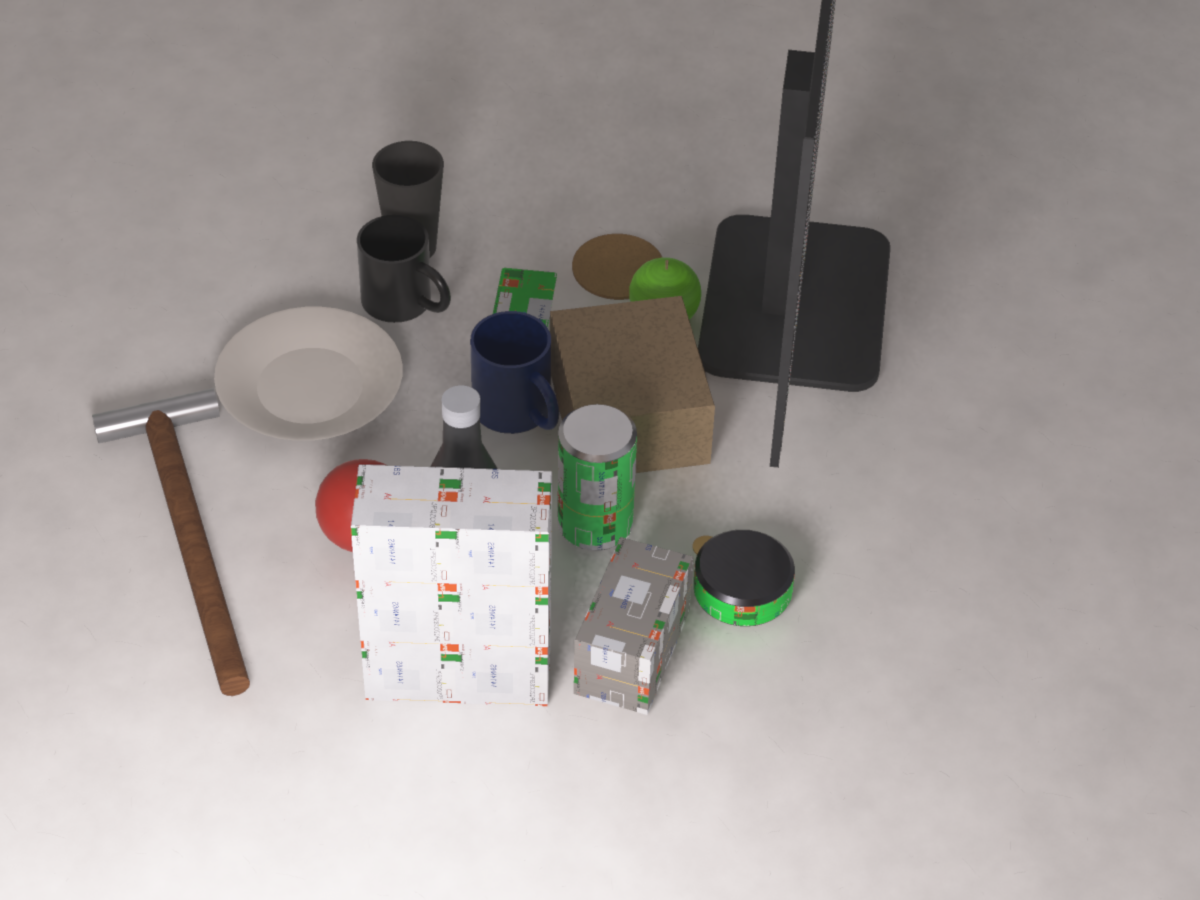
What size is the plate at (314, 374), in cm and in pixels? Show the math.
True size ≈ 16.9 cm
Opposite edges: (215, 374), (401, 374)
Size in pixels = 401 − 215 = 186 px
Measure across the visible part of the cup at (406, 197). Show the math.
True size ≈ 5.9 cm
Opposite edges: (377, 195), (440, 200)
Size in pixels = √((440 − 377)² + (200 − 195)²) = 63 px
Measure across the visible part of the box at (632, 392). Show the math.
True size ≈ 15.7 cm
Opposite edges: (622, 303), (642, 471)
Size in pixels = √((642 − 622)² + (471 − 303)²) = 169 px
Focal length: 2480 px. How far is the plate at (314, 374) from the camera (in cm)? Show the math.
Depth = focal length × true size ÷ size in pixels = 2480 × 16.9 ÷ 186 = 225.3 cm
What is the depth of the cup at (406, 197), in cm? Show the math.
Depth = focal length × true size ÷ size in pixels = 2480 × 5.9 ÷ 63 = 232.3 cm
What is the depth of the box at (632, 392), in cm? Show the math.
Depth = focal length × true size ÷ size in pixels = 2480 × 15.7 ÷ 169 = 230.4 cm
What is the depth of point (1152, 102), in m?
2.575
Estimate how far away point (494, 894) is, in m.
1.911
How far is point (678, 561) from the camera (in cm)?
204.7
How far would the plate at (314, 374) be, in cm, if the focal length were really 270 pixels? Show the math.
Depth = focal length × true size ÷ size in pixels = 270 × 16.9 ÷ 186 = 24.5 cm
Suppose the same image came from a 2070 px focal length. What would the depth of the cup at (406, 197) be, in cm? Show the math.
Depth = focal length × true size ÷ size in pixels = 2070 × 5.9 ÷ 63 = 193.9 cm
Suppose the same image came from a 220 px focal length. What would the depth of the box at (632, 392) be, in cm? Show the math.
Depth = focal length × true size ÷ size in pixels = 220 × 15.7 ÷ 169 = 20.4 cm
